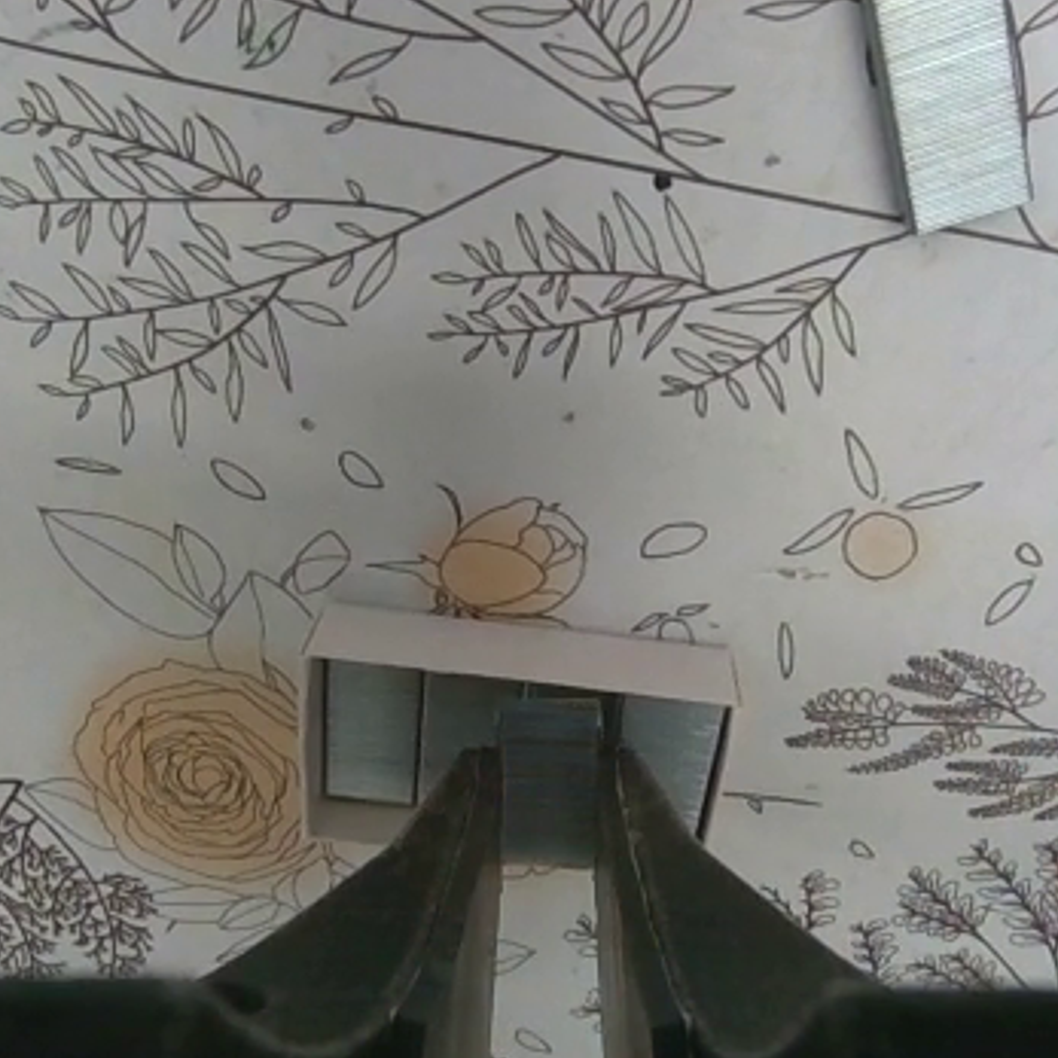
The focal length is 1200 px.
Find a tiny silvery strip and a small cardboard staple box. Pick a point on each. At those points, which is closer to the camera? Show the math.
Tiny silvery strip: pixel (943, 47), depth: about 12.0 cm
Small cardboard staple box: pixel (672, 687), depth: about 14.4 cm
Compare the depths: 12.0 < 14.4
Closer to the camera: tiny silvery strip
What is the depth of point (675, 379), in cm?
14.0
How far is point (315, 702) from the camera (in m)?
0.145
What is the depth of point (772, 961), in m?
0.082
